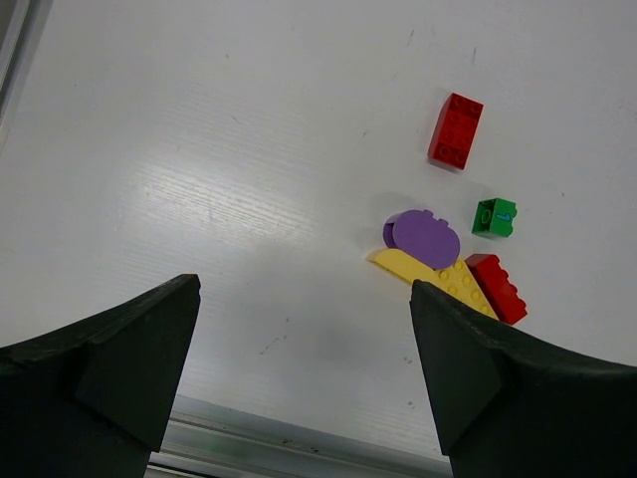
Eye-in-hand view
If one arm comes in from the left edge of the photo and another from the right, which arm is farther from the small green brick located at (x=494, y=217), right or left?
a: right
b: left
b

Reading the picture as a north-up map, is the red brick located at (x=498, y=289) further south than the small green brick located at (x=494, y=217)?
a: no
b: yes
b

